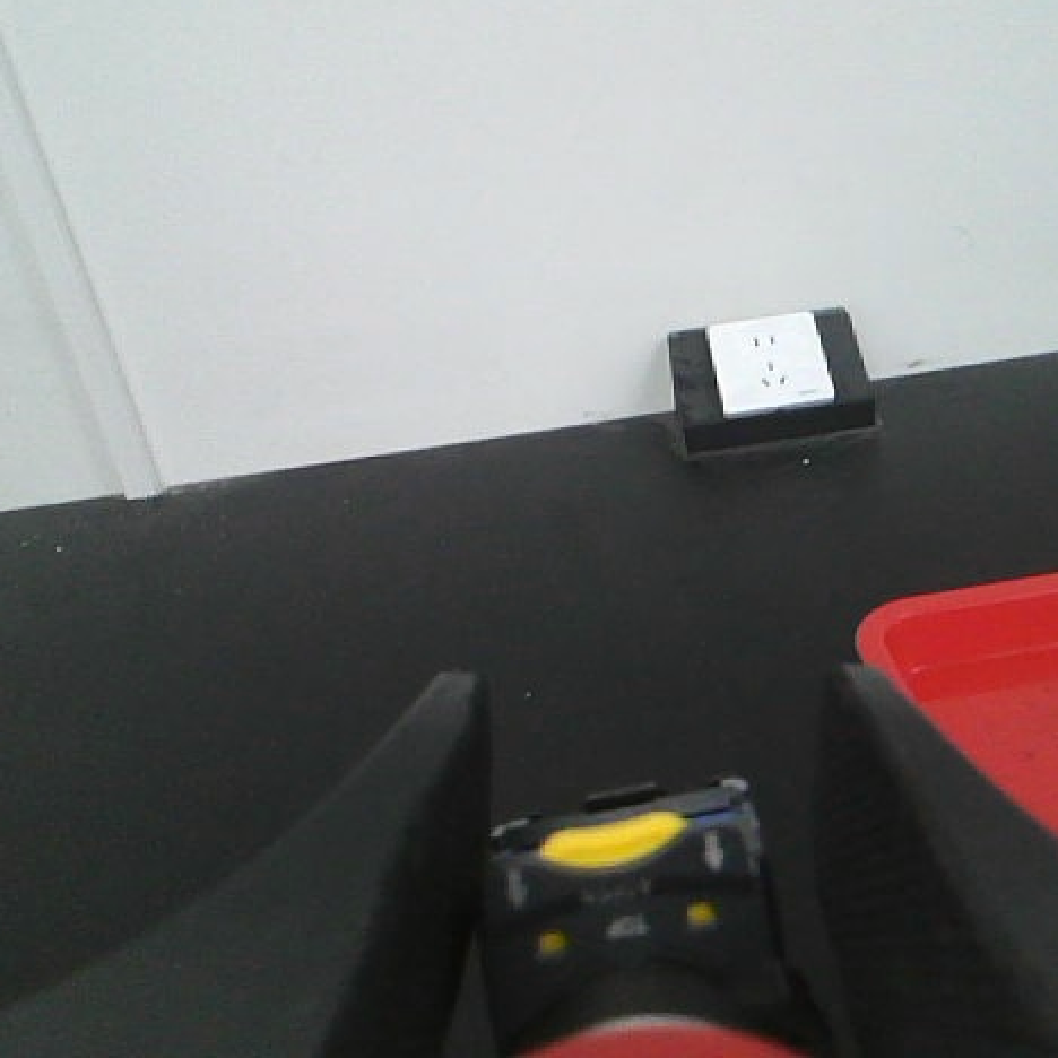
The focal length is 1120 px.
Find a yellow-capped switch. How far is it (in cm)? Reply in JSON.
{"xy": [625, 842], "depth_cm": 10.4}
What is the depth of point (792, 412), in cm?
83.8
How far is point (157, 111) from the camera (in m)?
0.789
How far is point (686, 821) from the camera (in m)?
0.106
